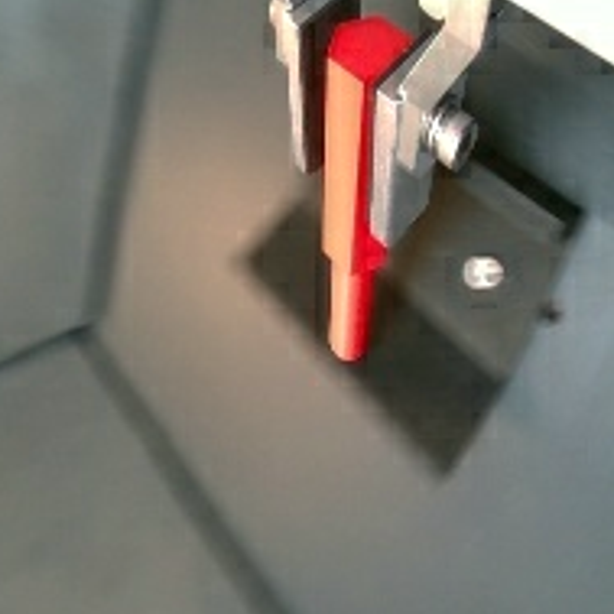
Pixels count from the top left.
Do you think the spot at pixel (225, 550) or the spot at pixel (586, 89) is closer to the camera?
The spot at pixel (586, 89).
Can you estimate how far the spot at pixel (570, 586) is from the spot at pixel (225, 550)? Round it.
20 cm.
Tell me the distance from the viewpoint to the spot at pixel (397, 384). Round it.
20 cm.
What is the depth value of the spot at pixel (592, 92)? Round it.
17 cm.
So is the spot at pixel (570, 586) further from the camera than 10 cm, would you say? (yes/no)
Yes.
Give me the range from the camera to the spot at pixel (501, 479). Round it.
21 cm.
